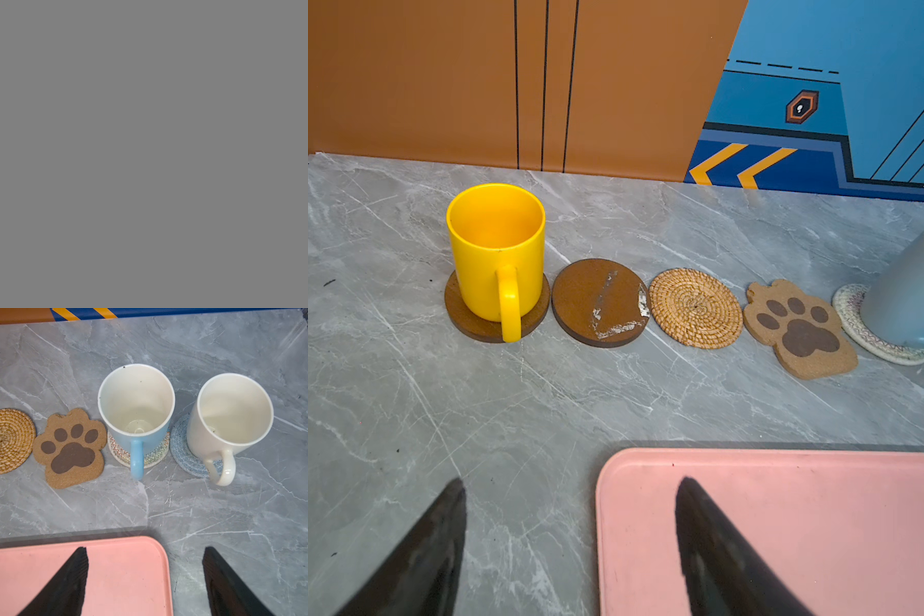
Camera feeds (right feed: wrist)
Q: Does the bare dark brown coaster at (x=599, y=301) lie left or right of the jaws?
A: Looks like right.
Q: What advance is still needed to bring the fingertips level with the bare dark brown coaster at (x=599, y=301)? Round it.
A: 27 centimetres forward.
